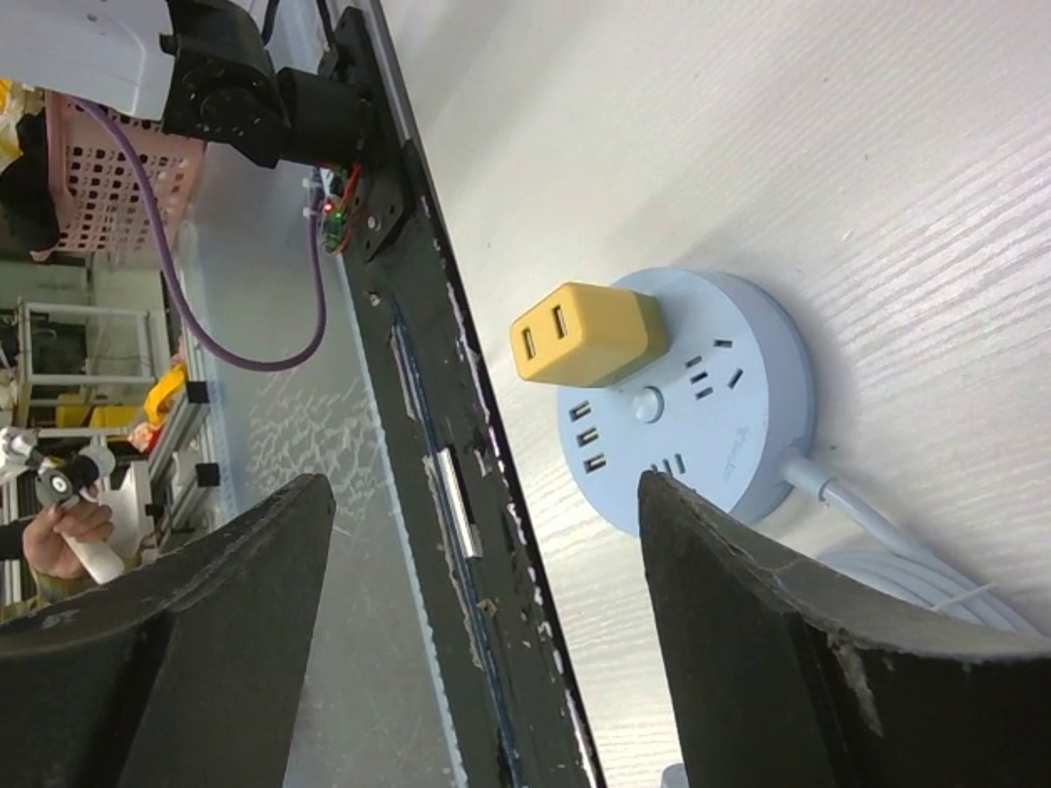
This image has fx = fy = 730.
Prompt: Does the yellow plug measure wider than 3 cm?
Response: Yes

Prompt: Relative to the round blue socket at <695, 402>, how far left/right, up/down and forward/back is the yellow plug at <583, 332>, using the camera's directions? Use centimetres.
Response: 4.4 cm left, 2.4 cm up and 1.6 cm back

